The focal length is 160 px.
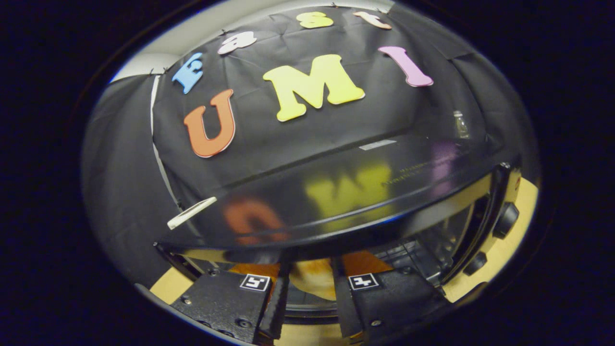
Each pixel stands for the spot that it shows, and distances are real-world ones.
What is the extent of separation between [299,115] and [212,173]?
0.483 m

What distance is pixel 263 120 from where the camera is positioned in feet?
1.793

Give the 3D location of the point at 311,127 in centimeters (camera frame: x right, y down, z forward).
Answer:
(0.8, -20.5, 54.2)

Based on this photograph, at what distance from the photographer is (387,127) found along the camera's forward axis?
50.8cm

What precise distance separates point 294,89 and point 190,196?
0.802 meters

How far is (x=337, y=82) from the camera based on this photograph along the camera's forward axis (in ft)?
1.635

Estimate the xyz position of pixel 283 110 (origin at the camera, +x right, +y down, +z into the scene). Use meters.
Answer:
(-0.098, -0.287, 0.537)

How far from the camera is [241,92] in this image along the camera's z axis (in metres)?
0.527

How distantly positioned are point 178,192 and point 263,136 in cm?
66.9

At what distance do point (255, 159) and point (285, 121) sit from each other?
0.204m

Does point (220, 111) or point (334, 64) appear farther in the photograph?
point (220, 111)

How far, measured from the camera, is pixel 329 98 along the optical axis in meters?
0.515

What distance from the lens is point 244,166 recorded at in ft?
1.923

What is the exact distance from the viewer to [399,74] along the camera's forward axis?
1.421 ft

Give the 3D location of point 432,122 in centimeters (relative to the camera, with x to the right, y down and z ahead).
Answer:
(54.1, -26.7, 46.6)

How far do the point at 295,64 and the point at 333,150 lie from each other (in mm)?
477

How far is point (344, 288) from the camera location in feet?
0.202

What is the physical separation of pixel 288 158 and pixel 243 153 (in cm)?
18.8

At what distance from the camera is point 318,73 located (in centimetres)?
49.9

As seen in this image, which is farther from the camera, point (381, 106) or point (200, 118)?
point (200, 118)
